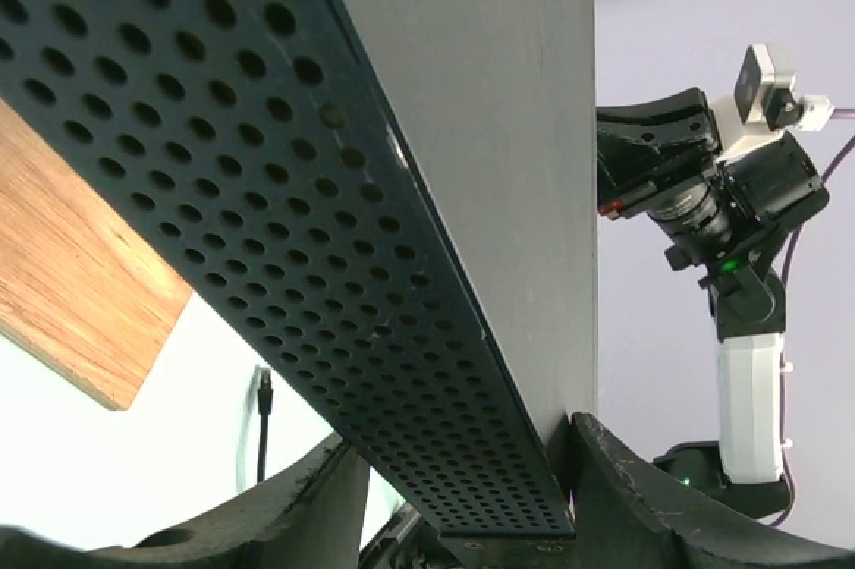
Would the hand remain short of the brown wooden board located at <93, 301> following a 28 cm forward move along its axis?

No

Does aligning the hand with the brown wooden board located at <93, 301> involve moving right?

No

